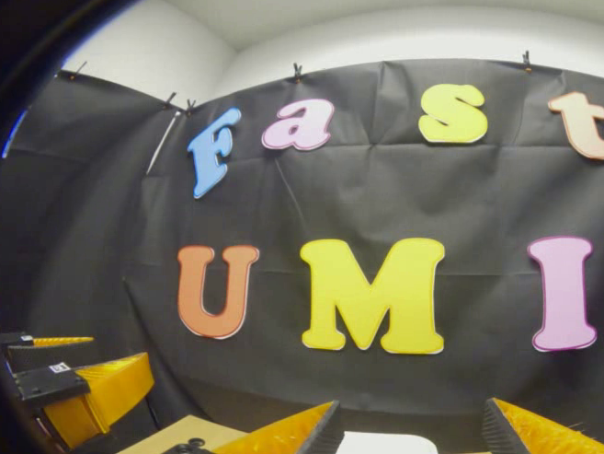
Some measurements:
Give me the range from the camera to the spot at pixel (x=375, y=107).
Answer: 83.0 centimeters.
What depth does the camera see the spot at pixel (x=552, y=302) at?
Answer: 42.9 centimeters.
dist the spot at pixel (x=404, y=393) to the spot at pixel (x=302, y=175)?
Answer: 69.5 centimeters.
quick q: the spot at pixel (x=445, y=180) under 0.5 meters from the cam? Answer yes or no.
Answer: No.
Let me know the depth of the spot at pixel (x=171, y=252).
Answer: 94.0 centimeters.
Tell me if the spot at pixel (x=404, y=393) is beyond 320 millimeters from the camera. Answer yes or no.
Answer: Yes.
